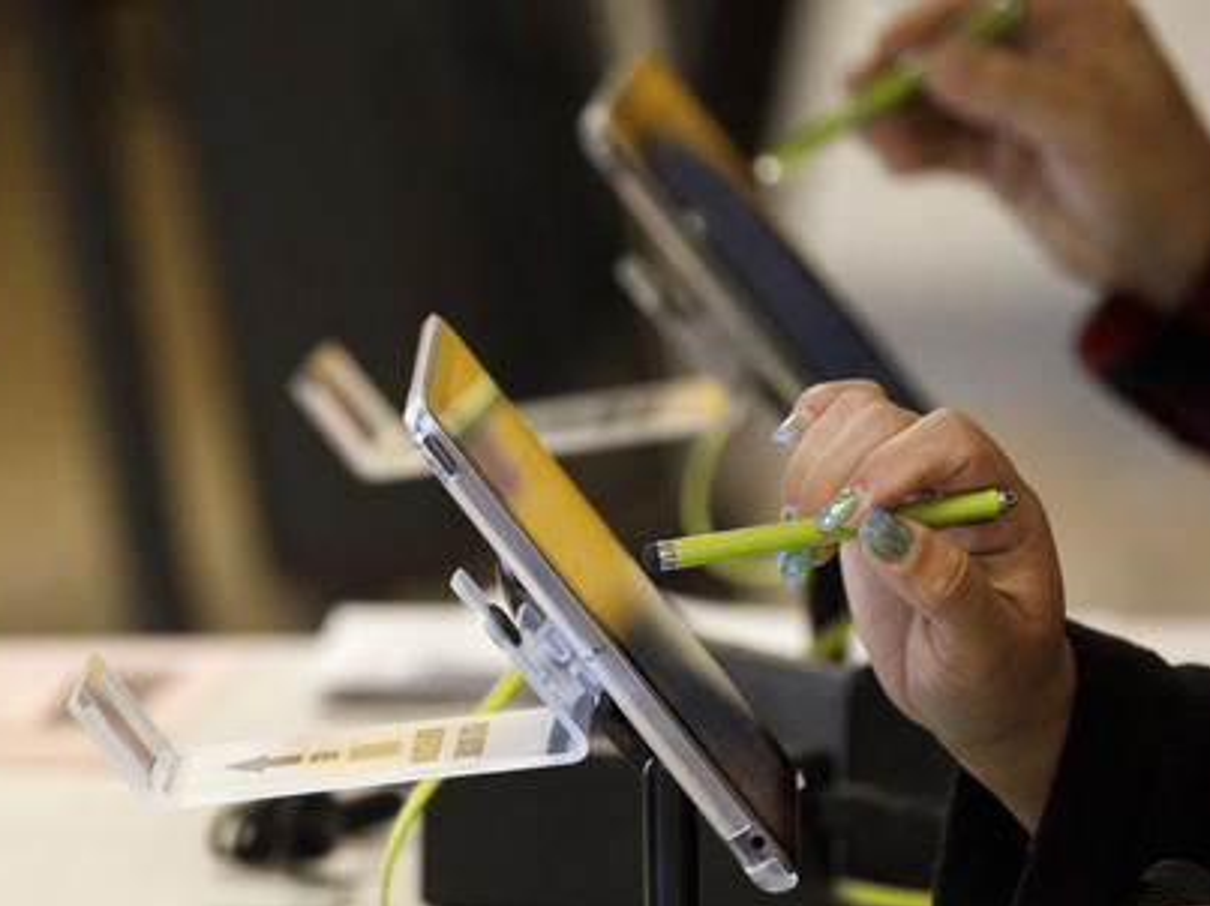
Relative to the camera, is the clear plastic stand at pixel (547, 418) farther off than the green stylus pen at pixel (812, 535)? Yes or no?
Yes.
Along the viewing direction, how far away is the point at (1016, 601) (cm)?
151cm.
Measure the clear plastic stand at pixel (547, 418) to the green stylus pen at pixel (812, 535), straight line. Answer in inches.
25in.
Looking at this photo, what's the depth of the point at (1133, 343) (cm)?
255cm.
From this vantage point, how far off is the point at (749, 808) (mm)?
1400mm.
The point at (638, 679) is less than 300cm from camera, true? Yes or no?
Yes.
